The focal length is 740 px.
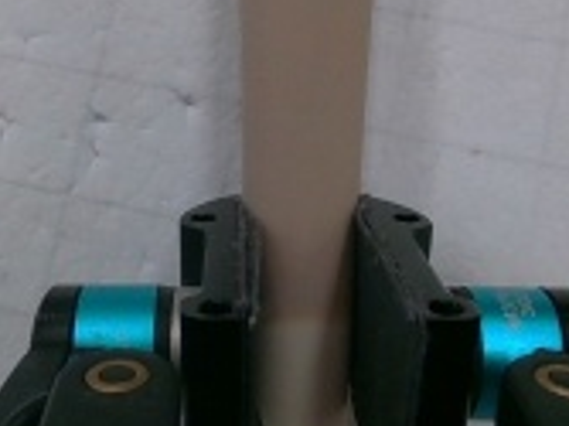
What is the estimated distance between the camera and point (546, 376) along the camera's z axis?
2.68 inches

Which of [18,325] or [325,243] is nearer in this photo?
[325,243]

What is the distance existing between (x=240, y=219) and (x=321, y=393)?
0.87 inches

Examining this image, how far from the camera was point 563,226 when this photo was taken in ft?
0.379

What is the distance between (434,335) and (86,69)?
75 millimetres

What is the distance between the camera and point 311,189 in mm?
85

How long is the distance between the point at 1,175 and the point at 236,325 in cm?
6.3

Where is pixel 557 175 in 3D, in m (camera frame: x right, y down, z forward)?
(0.041, -0.006, 0.117)

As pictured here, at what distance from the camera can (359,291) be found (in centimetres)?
8.4

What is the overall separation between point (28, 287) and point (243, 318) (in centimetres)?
5.6

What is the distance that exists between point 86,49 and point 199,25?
1.9 centimetres

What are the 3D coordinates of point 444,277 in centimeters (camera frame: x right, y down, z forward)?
(2.4, 1.0, 11.4)

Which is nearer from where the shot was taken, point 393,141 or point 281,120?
point 281,120

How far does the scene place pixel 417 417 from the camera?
0.068 meters

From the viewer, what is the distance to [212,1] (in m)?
0.119

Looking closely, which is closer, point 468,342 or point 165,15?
point 468,342

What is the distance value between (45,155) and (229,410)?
0.207 feet

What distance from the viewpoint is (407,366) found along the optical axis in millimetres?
68

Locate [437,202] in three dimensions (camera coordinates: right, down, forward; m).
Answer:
(0.023, -0.001, 0.116)

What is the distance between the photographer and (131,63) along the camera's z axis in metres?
0.117

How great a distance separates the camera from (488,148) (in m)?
0.117
